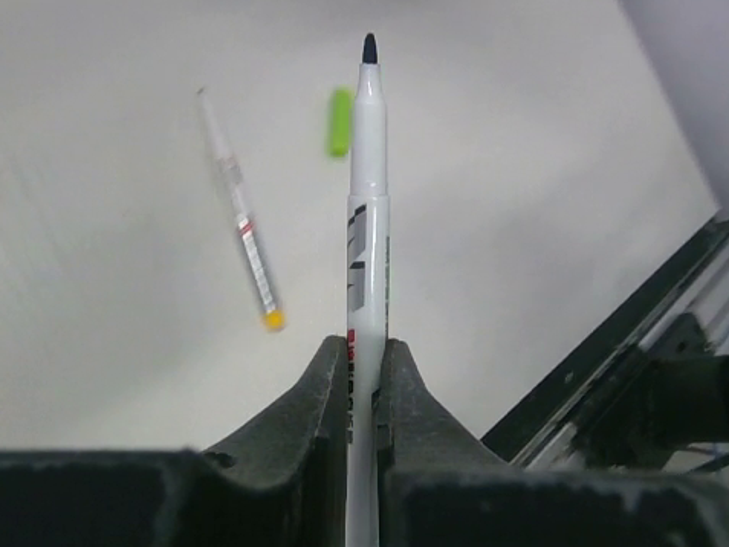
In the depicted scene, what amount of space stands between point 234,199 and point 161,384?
0.098 m

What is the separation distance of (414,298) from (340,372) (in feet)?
0.782

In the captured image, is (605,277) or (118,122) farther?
(605,277)

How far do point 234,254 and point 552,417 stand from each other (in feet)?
0.818

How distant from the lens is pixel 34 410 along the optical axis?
244 millimetres

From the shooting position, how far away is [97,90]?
0.289m

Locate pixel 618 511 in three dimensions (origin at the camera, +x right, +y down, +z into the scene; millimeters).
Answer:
(14, 13, 32)

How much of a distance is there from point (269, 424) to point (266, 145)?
25.9cm

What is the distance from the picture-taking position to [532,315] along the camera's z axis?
41.6cm

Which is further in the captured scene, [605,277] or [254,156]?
[605,277]

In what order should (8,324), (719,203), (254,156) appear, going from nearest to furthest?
(8,324) → (254,156) → (719,203)

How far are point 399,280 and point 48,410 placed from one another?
0.636 feet

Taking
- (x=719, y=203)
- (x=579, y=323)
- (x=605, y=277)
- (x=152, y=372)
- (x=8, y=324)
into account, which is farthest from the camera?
(x=719, y=203)

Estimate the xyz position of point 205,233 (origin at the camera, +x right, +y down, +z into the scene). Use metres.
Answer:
(-0.078, -0.020, 0.301)

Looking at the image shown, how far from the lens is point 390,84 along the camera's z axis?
15.47 inches

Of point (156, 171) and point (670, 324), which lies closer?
point (156, 171)

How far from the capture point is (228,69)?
331mm

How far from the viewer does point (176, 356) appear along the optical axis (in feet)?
0.914

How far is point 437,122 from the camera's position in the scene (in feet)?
1.340

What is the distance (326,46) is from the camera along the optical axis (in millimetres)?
371

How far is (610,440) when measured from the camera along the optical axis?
0.413 meters

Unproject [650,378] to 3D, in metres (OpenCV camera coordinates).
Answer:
(0.220, 0.081, 0.447)

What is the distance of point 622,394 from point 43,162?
39.7 centimetres
